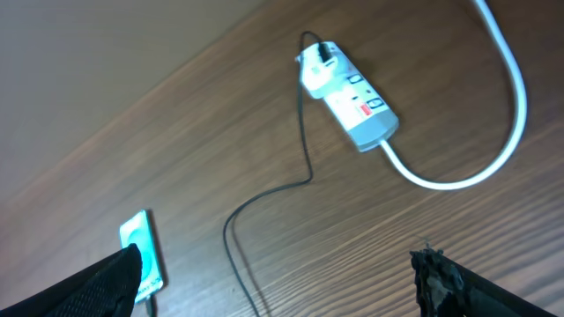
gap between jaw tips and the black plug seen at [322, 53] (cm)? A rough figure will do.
Around 38cm
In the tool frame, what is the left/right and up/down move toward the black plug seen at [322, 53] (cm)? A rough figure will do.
6cm right and 4cm up
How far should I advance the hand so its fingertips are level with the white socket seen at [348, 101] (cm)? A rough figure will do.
Around 34cm
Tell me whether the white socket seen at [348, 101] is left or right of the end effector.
Right
